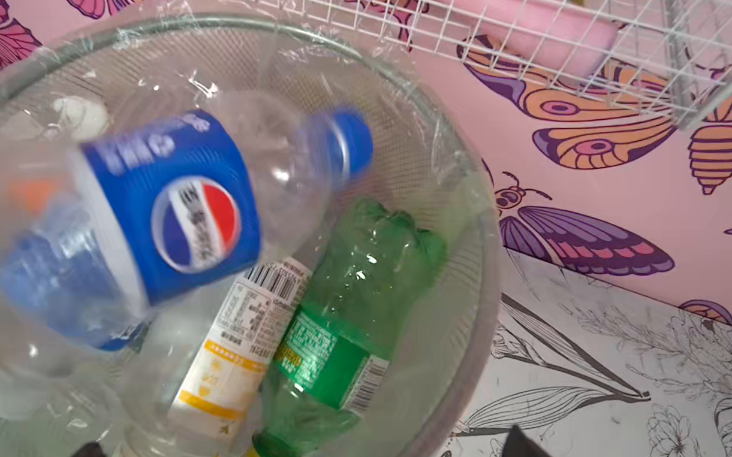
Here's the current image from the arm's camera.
What is the distance between the camera and the blue Pepsi label at <176, 220>?
16.0 centimeters.
What is the true 3D distance from the blue Pepsi label at <176, 220> to the surface at <639, 105>?
39.3 centimeters.
i need the depth for the surface at <151, 298>
16.2 centimeters.
the surface at <91, 116> or the surface at <215, 26> nearer to camera
The surface at <91, 116>.
Estimate how far the surface at <91, 116> lies from the surface at <151, 298> in the physical scene.
10.8 centimeters.
How far from the surface at <102, 120> is the surface at <215, 26>?
8.9 centimeters.
Say how far the surface at <495, 144> is from the surface at <521, 186>.
6.2 centimeters.
